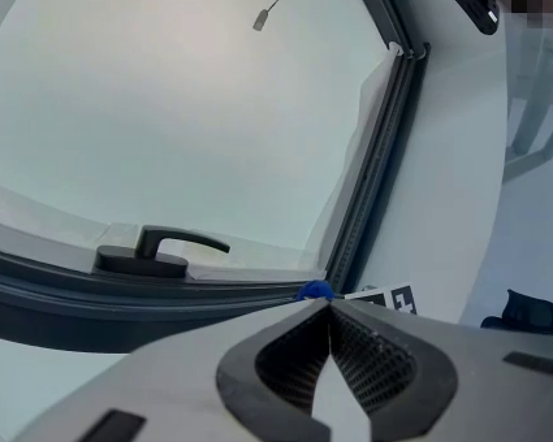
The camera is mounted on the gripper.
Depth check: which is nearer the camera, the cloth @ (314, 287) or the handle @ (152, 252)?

the handle

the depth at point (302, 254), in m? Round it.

about 0.47 meters

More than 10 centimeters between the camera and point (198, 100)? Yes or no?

yes

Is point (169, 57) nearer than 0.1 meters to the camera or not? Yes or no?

no

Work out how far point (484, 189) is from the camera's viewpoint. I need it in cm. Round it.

about 27 centimeters

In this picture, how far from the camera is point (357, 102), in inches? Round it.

about 16 inches

